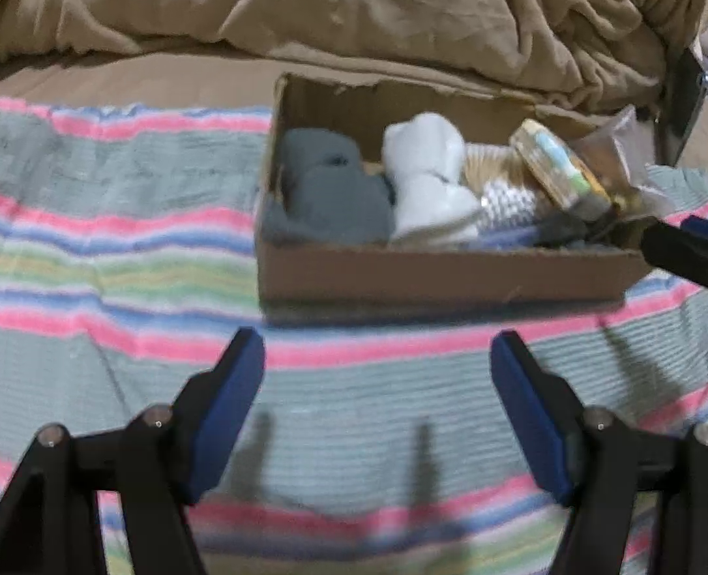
<question>Please compare the spot at pixel (218, 125) and the spot at pixel (289, 557) and say which is nearer to the camera.</question>
<answer>The spot at pixel (289, 557).</answer>
<question>Please compare the spot at pixel (183, 0) and the spot at pixel (620, 212) and say which is nearer to the camera.</question>
<answer>The spot at pixel (620, 212).</answer>
<question>Please compare the spot at pixel (542, 468) and the spot at pixel (102, 115) and say which is nearer to the camera.</question>
<answer>The spot at pixel (542, 468).</answer>
<question>Next, the distance between the spot at pixel (542, 468) and the spot at pixel (102, 115). In centimetres, please.</question>
<answer>34.9 centimeters.</answer>
<question>Depth reading at the spot at pixel (598, 442)? In centimetres, please.</question>
<answer>6.9 centimeters.</answer>
